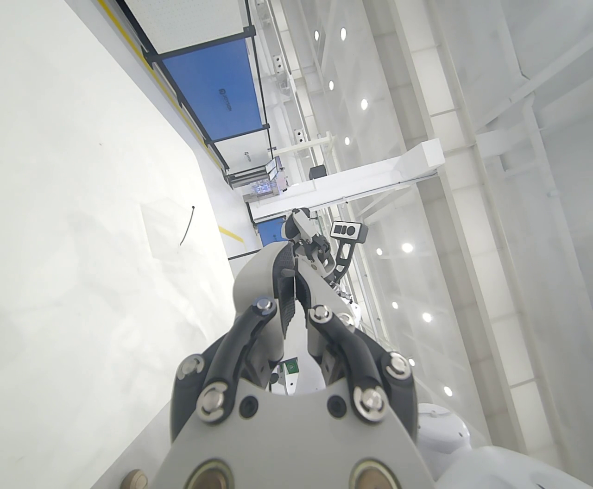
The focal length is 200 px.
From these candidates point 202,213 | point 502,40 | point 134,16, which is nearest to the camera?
point 202,213

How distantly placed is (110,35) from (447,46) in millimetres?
3803

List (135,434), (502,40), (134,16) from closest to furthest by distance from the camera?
(135,434) → (134,16) → (502,40)

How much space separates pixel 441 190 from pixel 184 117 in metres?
3.31

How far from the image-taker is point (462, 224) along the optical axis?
2.67 m

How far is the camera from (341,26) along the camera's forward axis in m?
3.60

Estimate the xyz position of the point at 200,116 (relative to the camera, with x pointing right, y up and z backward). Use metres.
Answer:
(-0.845, 1.235, -1.948)

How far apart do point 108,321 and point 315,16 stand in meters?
6.19

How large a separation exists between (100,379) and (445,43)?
4.46 meters

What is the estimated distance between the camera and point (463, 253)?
2721 mm

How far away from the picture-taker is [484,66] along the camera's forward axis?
2464 millimetres

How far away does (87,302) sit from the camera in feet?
0.70

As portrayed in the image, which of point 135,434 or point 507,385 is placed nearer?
point 135,434

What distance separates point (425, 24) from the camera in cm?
283.2

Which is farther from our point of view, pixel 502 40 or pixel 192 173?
pixel 502 40

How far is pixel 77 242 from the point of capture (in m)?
0.22

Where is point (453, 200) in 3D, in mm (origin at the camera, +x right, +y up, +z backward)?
(2126, 614, -2692)

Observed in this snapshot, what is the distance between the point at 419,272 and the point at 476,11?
3367 mm

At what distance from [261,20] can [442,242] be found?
5.06 m

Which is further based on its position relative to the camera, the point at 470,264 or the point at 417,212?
the point at 417,212

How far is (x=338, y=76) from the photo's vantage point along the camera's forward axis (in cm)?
385.4

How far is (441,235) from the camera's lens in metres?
3.06

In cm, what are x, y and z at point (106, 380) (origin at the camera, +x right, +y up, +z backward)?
(-18.5, -13.4, -20.9)
